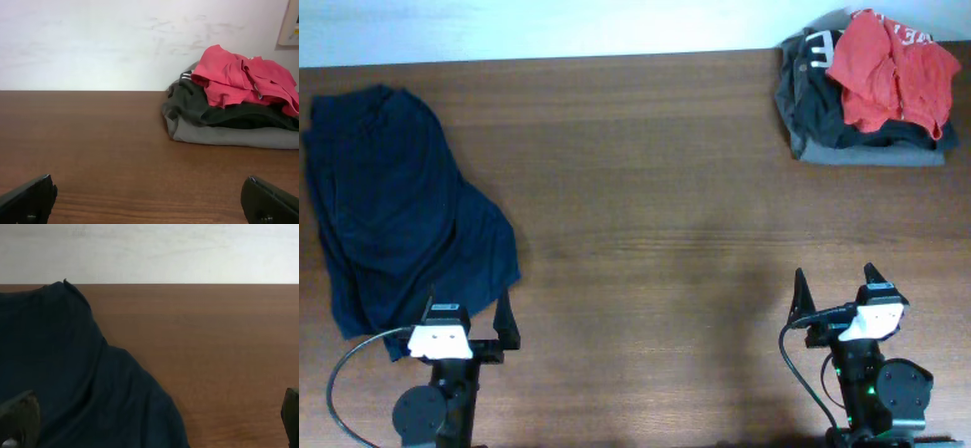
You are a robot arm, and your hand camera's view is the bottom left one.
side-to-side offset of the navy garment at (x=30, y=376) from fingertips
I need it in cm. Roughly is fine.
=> Estimate: 17 cm left.
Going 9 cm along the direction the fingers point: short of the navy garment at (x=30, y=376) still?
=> Yes
